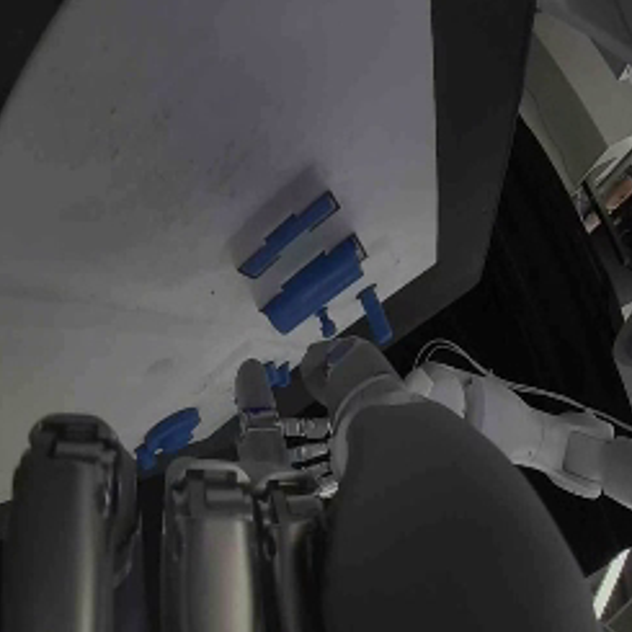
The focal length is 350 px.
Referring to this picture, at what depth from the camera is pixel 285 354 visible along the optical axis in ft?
1.218

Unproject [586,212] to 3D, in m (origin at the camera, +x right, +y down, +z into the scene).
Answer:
(1.316, -0.493, 1.427)

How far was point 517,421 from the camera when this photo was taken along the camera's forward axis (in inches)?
19.95

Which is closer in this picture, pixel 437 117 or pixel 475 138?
pixel 437 117

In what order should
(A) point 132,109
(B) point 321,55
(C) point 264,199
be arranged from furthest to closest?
1. (C) point 264,199
2. (B) point 321,55
3. (A) point 132,109

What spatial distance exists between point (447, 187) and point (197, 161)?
206 mm

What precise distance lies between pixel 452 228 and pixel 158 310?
29.3 cm

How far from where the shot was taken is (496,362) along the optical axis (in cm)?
129.8

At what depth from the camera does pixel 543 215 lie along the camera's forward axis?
1.308 m

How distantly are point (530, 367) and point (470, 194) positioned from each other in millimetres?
1235

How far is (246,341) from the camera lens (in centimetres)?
28.5

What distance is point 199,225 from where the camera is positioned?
0.509 feet

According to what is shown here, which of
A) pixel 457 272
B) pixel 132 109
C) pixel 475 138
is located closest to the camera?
pixel 132 109

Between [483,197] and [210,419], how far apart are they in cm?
36.9

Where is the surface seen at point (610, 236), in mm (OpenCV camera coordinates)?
(1244, -359, 1195)

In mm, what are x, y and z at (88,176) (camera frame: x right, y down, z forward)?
(-73, -40, 100)

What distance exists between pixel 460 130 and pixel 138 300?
204 mm

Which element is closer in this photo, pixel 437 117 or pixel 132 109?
pixel 132 109

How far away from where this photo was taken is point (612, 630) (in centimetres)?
158.0

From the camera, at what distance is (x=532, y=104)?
1.287 meters

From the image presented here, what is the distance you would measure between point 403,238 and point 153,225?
0.217 meters

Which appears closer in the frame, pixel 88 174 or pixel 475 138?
pixel 88 174

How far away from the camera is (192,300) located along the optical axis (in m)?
0.195
